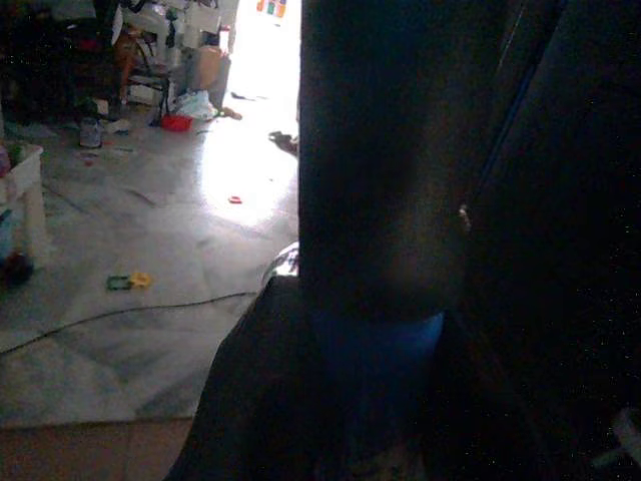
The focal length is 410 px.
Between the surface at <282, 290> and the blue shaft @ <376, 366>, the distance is 2.0 cm.
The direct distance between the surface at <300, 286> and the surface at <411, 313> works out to 1.8 cm.
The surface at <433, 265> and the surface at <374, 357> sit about 1.8 cm from each other.
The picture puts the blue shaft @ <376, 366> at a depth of 6.5 cm.
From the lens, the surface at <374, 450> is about 7.1 cm away.
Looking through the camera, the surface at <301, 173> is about 6.3 cm away.
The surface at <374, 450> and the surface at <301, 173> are 5.0 cm apart.
